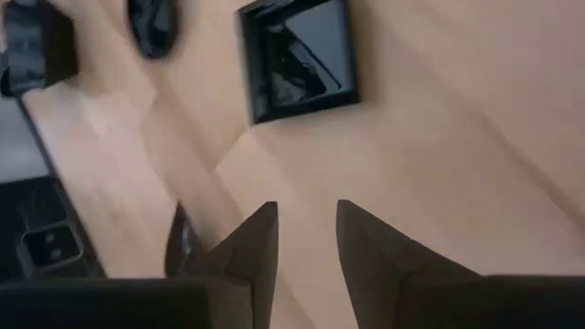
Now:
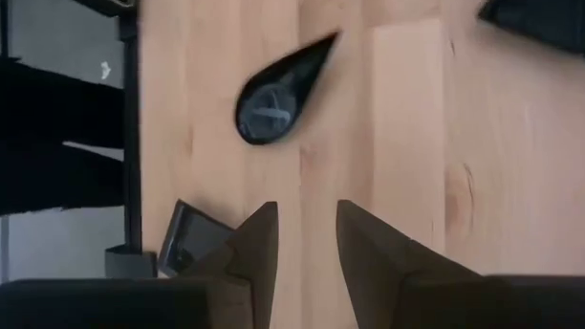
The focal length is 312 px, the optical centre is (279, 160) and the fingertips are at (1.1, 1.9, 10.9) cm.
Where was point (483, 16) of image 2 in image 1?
[259, 122]
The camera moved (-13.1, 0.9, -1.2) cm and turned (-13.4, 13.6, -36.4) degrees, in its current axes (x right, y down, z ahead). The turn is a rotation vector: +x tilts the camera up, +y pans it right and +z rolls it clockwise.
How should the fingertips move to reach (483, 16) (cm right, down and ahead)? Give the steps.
Match in image 1: (259, 122)
Lens distortion: small
Without the rotation = (259, 122) rotated by (13.4, -13.6, 36.4) degrees = (237, 17)
Parallax in x = 237 − 483 = -246 px
Pixels from centre = 237 − 279 = -42 px
Depth = (focal length × move right − pixels from centre × move ahead) / parallax = (312 × (-13.1) − (-42) × (-1.2)) / (-246) = (-4087.2 − 50.4) / (-246) = -4137.6 / (-246) = 16.8 cm
Right of the camera ≈ 11.2 cm
Down from the camera ≈ -7.9 cm
Offset = (right, down, depth) − fingertips = (11.2, -7.9, 16.8) − (1.1, 1.9, 10.9) = (10.1, -9.8, 5.9) cm
Between the fingers? no
